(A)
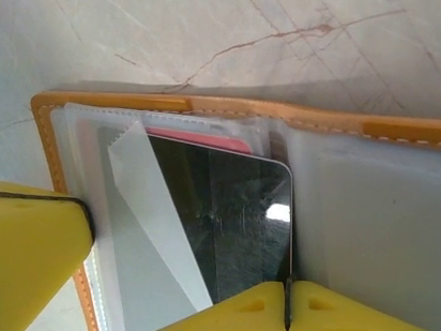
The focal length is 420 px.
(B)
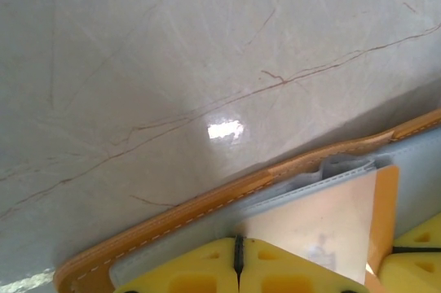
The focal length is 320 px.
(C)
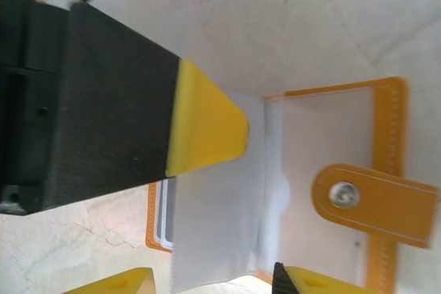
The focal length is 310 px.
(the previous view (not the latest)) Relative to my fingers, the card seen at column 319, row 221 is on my right.
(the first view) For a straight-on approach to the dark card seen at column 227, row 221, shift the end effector 1.3 centimeters left and 1.6 centimeters up.
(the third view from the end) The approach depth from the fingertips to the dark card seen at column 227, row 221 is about 1.0 centimeters.
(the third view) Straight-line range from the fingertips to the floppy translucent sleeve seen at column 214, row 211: 5.8 centimeters.
